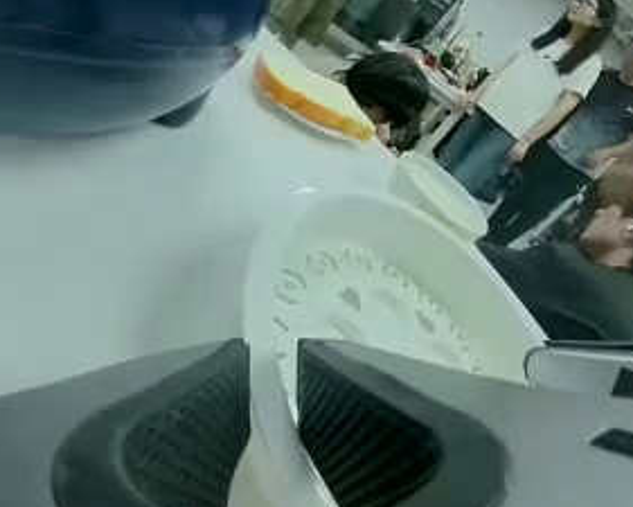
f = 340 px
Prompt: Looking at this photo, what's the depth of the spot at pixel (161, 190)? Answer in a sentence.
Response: Along the camera's viewing axis, the spot at pixel (161, 190) is 17.4 centimeters out.

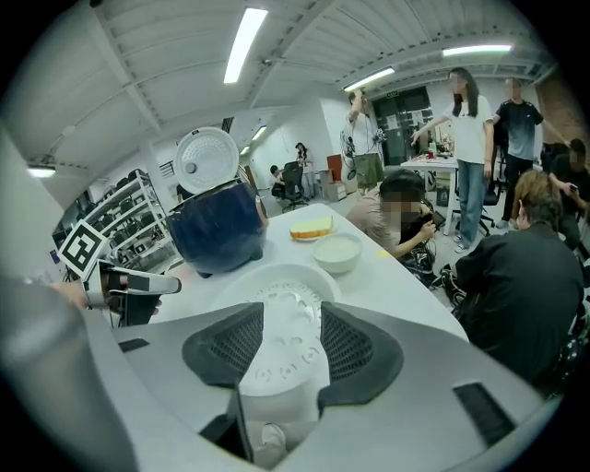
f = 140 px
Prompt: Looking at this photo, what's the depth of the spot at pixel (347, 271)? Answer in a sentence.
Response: Along the camera's viewing axis, the spot at pixel (347, 271) is 24.8 centimeters out.

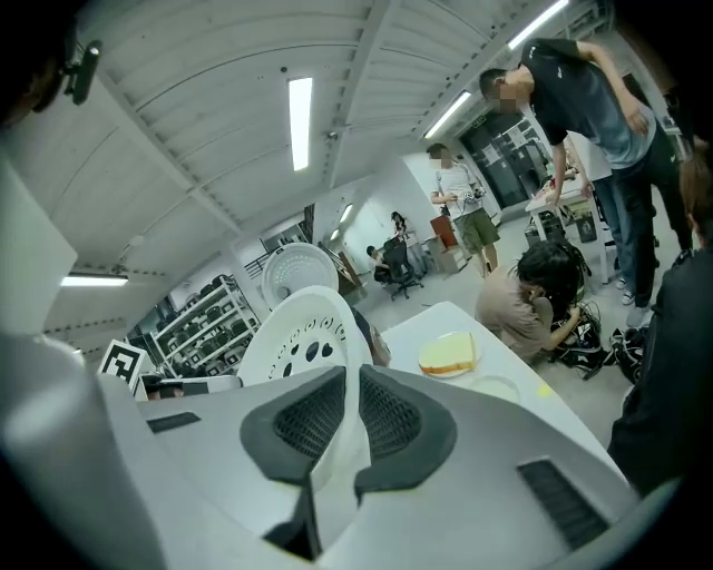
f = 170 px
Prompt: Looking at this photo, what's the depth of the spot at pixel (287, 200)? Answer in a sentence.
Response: Along the camera's viewing axis, the spot at pixel (287, 200) is 307.4 centimeters out.

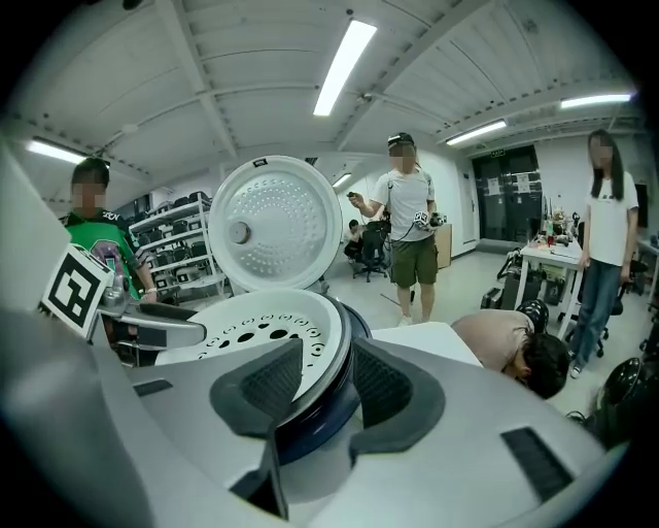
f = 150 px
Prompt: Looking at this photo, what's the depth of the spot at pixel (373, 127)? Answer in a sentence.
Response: Along the camera's viewing axis, the spot at pixel (373, 127) is 226.5 centimeters out.

